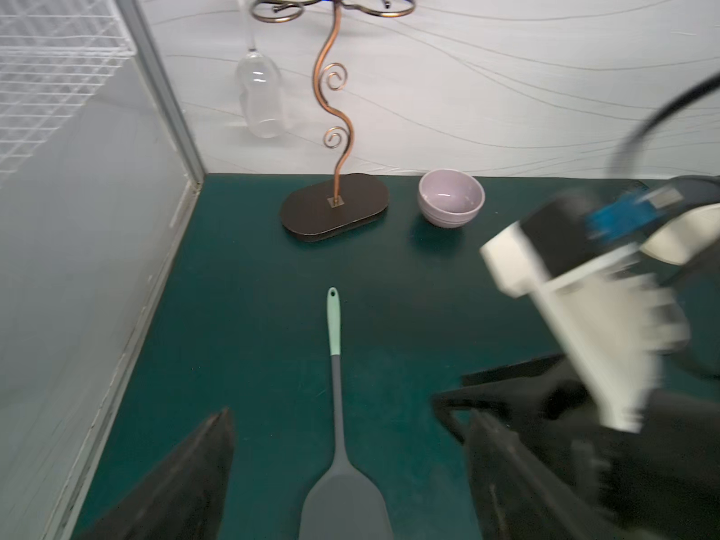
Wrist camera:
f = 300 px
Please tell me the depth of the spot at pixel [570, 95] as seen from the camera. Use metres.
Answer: 0.526
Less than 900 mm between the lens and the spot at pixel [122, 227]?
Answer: yep
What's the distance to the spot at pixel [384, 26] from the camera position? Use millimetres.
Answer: 422
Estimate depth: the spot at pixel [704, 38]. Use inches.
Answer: 18.6
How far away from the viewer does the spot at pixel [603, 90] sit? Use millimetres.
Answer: 525
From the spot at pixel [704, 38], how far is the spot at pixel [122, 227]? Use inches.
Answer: 35.8
